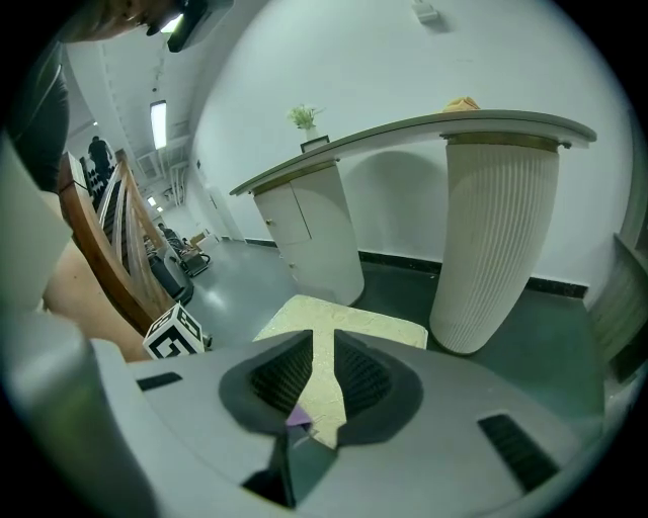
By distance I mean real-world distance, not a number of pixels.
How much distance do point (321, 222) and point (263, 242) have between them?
1834 mm

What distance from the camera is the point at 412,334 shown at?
24.2 cm

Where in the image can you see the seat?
(348,327)

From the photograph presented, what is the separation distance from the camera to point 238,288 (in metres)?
1.462

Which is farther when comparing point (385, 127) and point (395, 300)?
point (395, 300)

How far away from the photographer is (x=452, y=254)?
14.33 inches

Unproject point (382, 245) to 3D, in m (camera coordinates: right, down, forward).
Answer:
(0.375, -0.092, 0.979)

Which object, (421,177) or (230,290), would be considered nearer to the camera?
(421,177)

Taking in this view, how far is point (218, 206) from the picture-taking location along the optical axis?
263.9 centimetres

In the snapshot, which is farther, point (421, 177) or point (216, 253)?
point (216, 253)

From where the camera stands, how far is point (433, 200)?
0.637 metres

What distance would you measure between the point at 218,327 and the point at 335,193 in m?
1.344

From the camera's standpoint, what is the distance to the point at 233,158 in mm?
1411

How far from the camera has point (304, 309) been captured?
37.0 cm

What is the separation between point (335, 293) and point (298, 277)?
20.8 centimetres

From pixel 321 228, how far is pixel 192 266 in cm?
257.3

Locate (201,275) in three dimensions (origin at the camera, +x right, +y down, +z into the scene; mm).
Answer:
(-1972, 265, 2049)

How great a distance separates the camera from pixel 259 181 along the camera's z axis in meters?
0.423
